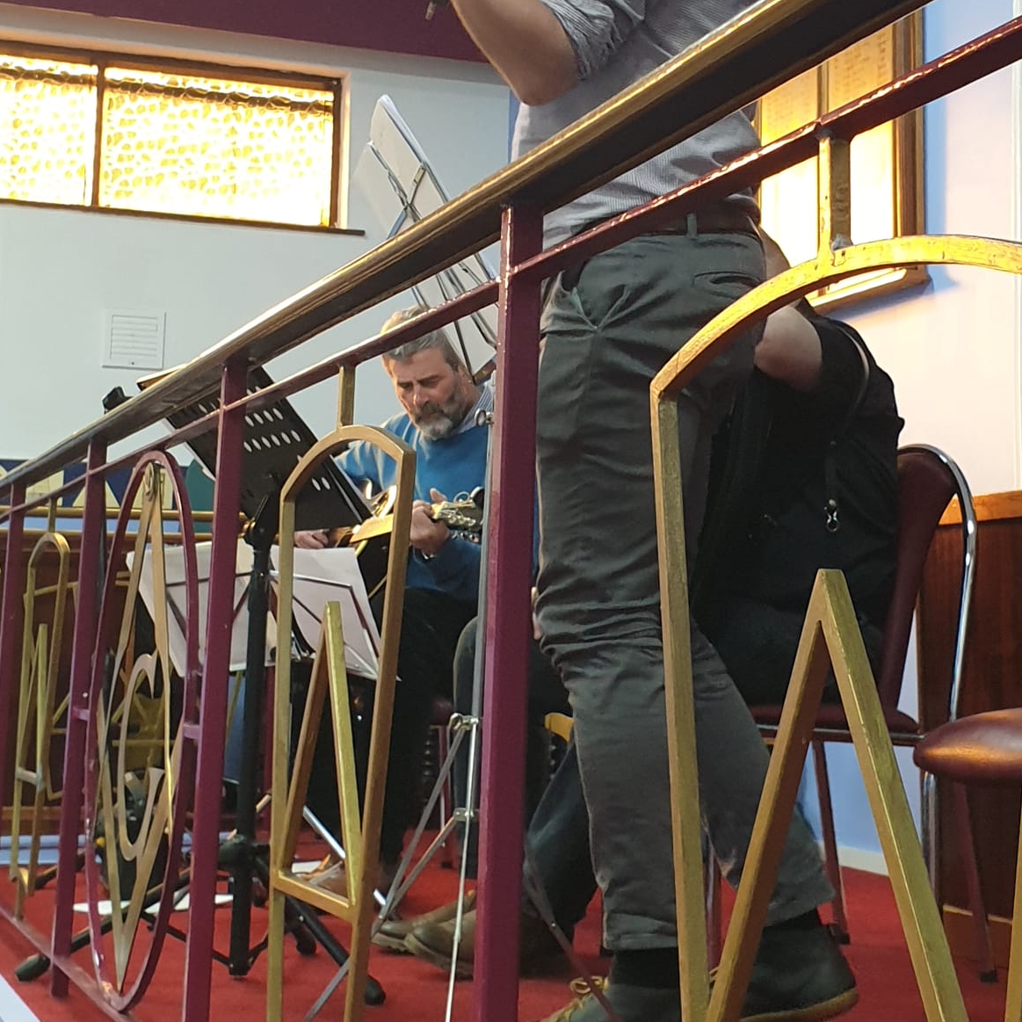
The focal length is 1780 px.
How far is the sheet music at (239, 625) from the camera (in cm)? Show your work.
Opposite edges: (147, 611), (271, 611)
Physical span ≈ 16.0 cm
Span in pixels = 271 - 147 = 124 px
Depth = focal length * physical span / span in pixels = 1780 * 16.0 / 124 = 229.7 cm
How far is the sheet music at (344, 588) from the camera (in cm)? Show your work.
Opposite edges: (349, 548), (349, 674)
Physical span ≈ 13.9 cm
Span in pixels = 674 - 548 = 126 px
Depth = focal length * physical span / span in pixels = 1780 * 13.9 / 126 = 196.4 cm
